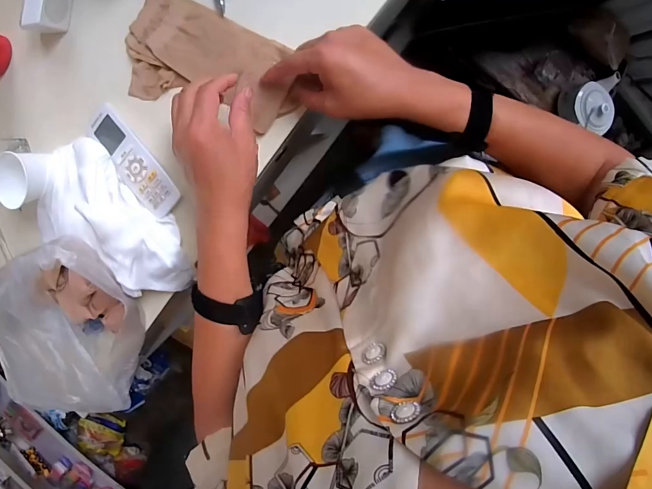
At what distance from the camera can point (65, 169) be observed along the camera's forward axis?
430 millimetres

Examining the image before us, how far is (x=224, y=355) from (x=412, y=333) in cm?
21.3

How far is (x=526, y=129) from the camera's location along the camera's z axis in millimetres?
312

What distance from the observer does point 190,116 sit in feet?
1.057

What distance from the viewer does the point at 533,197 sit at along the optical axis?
249mm

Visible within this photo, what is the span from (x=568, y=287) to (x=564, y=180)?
0.568 ft

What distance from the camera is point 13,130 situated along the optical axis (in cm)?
45.4

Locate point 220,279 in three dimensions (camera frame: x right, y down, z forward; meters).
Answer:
(-0.097, 0.033, 0.362)

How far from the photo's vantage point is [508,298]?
0.209 m

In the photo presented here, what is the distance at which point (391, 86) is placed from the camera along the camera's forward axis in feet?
1.053

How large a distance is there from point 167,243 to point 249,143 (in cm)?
16.7

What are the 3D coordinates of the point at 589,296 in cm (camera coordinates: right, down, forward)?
(13.6, 2.9, 17.0)

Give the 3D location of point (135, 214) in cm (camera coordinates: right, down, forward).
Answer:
(-21.1, -3.1, 40.8)

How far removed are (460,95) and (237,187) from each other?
0.703ft

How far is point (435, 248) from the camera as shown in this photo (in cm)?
24.4

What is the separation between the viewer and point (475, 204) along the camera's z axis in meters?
0.241

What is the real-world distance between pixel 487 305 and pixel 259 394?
0.168 meters
